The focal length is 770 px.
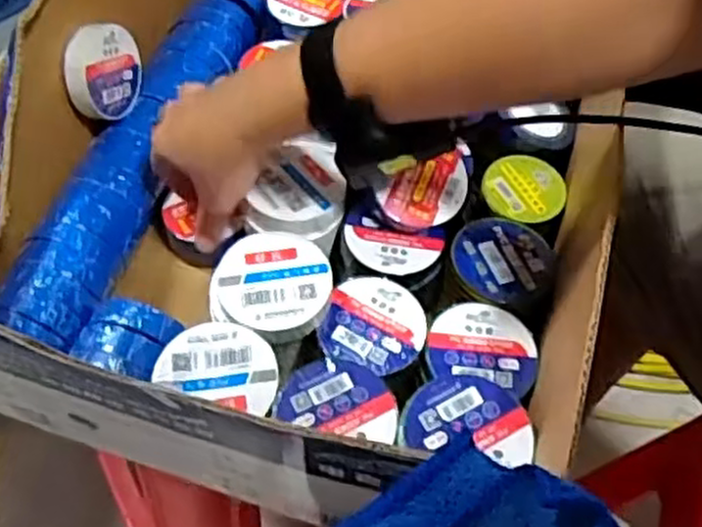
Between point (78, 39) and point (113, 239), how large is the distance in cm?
13.9

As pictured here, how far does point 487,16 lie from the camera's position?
32.2 cm

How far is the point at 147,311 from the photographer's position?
0.469 m

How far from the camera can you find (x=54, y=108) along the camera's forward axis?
0.517 meters

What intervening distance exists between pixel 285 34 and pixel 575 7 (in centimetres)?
35.5

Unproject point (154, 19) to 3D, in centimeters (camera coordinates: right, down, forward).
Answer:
(-19.8, -24.6, 75.1)

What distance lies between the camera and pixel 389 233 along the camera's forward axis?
0.509 meters

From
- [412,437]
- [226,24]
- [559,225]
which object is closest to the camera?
[412,437]

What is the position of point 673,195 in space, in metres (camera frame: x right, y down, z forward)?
(0.217, -0.046, 0.524)

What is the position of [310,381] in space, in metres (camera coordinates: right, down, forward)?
(-0.023, 0.065, 0.431)

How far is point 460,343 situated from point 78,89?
30.9cm

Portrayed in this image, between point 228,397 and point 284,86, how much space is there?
0.562ft

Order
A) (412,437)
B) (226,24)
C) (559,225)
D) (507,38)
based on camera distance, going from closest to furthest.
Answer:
(507,38) < (412,437) < (559,225) < (226,24)

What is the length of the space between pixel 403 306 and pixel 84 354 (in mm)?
195

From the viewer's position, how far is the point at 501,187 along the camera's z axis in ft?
1.771

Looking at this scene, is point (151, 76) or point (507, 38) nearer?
point (507, 38)

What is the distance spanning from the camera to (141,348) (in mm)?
463

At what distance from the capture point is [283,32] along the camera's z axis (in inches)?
24.50

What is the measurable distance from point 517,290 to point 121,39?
325 millimetres

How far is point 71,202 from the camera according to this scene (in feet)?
1.673

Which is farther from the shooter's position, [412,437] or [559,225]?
[559,225]

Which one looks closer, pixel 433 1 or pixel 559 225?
pixel 433 1

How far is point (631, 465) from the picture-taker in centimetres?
65.7
